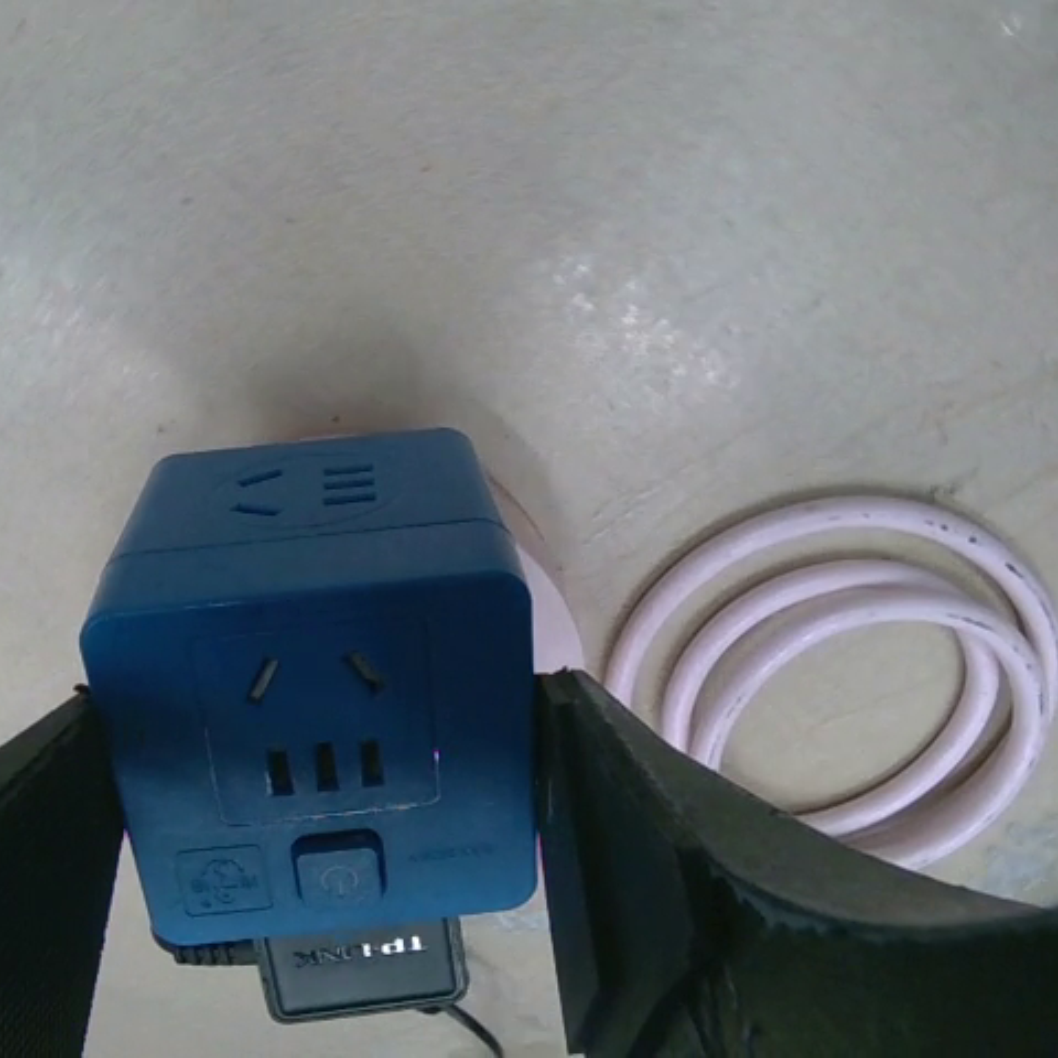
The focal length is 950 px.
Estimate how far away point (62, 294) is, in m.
0.19
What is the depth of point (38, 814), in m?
0.10
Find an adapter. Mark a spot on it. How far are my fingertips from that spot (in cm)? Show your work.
Where the fingertips would meet: pixel (352, 693), depth ~ 14.8 cm
Adapter: pixel (307, 629), depth ~ 12.1 cm
Forward = object depth - fingertip depth = 12.1 - 14.8 = -2.7 cm
Right of the fingertips ~ -0.4 cm
Down from the fingertips ~ -1.2 cm
Total distance = sqrt(forward**2 + right**2 + down**2) = sqrt((-2.7)**2 + (-0.4)**2 + (-1.2)**2) = 3.0 cm
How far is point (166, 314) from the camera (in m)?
0.19
